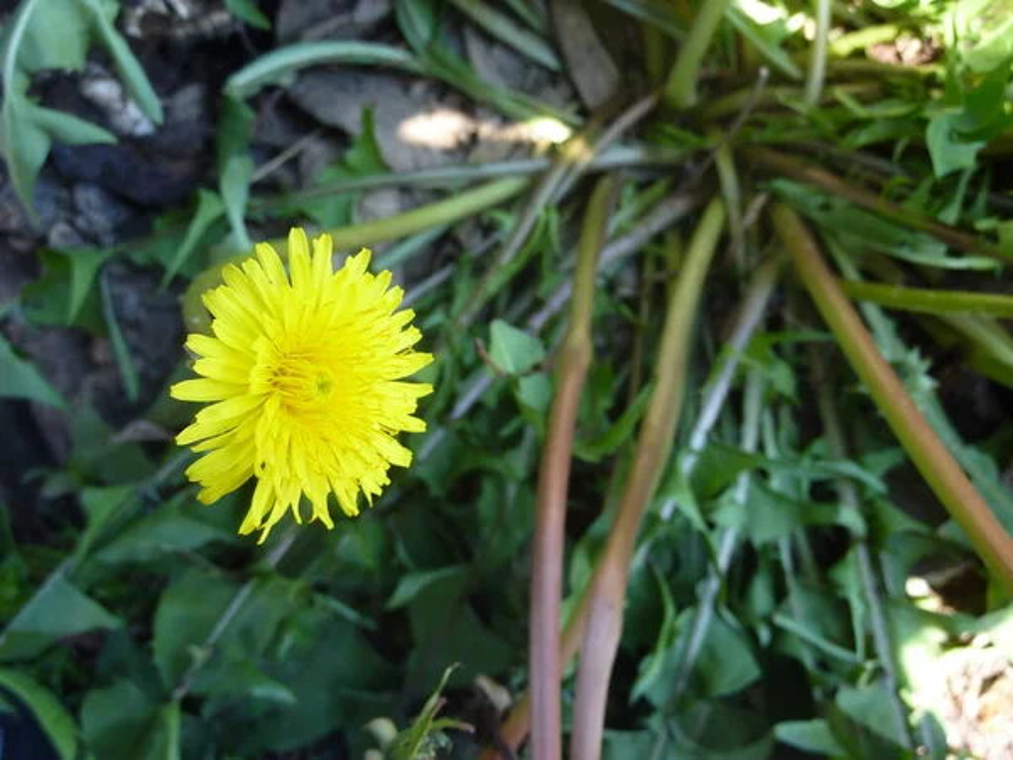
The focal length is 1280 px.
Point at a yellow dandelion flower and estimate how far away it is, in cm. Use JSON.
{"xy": [303, 382], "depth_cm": 17.1}
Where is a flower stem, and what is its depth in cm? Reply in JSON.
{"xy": [362, 238], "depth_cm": 21.5}
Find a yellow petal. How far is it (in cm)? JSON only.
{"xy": [205, 390], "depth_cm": 16.3}
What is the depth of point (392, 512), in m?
0.233
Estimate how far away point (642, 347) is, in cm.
23.9
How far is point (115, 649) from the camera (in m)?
0.231
